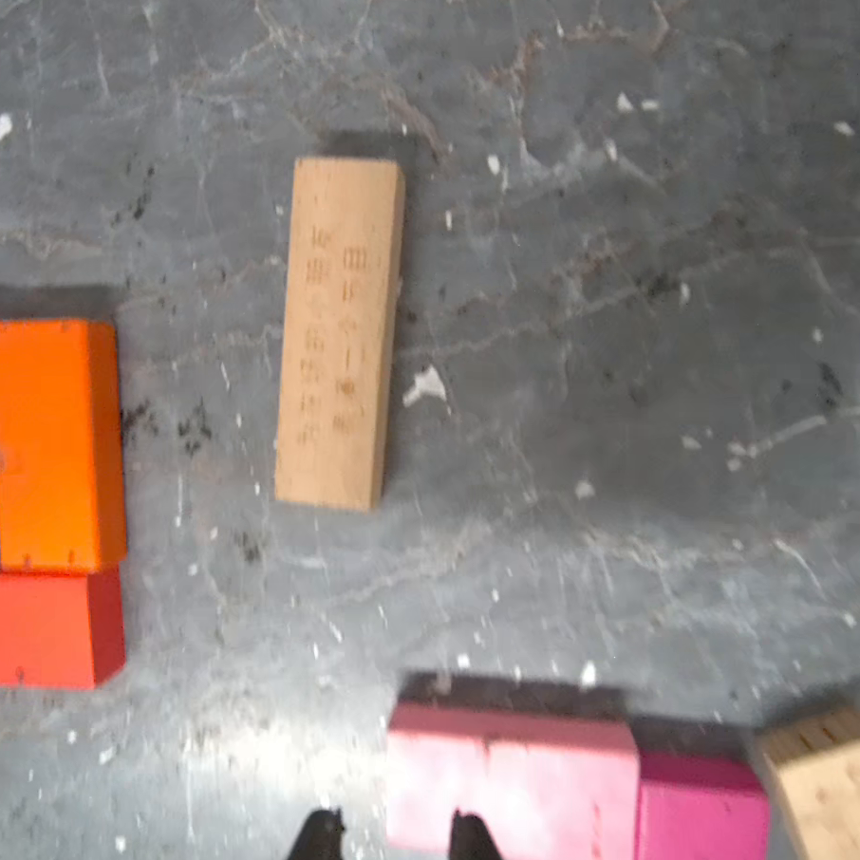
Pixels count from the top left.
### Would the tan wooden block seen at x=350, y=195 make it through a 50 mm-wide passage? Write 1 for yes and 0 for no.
1

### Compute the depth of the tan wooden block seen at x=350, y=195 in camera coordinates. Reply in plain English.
Depth: 146 mm.

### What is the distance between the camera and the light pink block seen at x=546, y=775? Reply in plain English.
About 152 mm.

